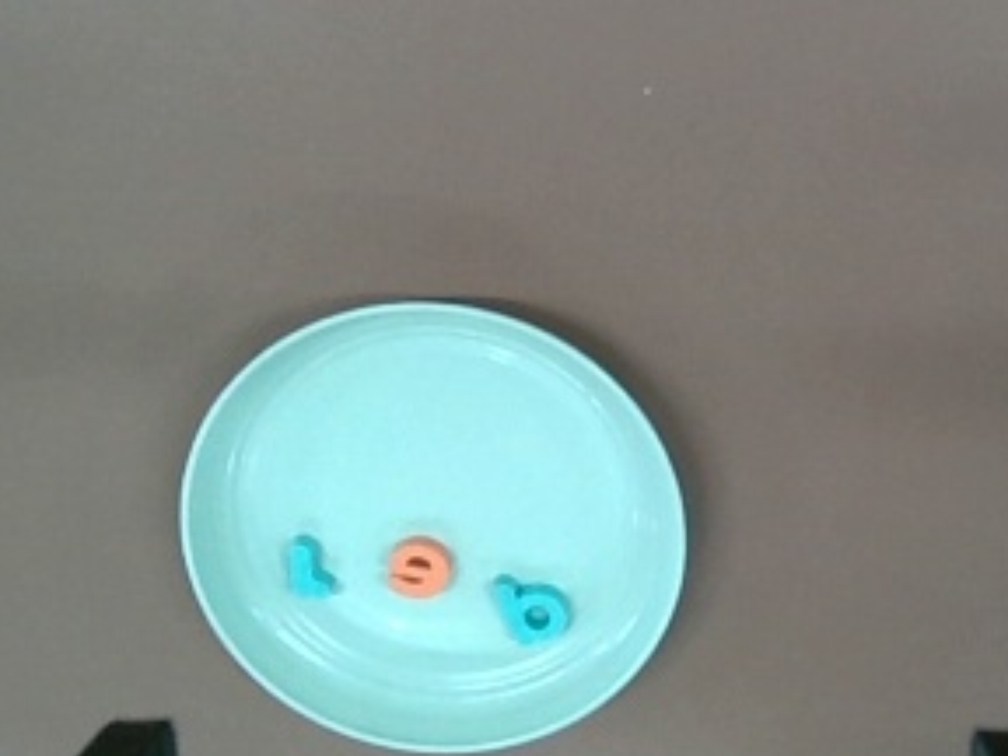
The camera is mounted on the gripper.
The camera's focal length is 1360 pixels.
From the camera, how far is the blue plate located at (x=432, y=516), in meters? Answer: 0.551 meters
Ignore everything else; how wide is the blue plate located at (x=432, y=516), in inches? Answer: 7.8 inches
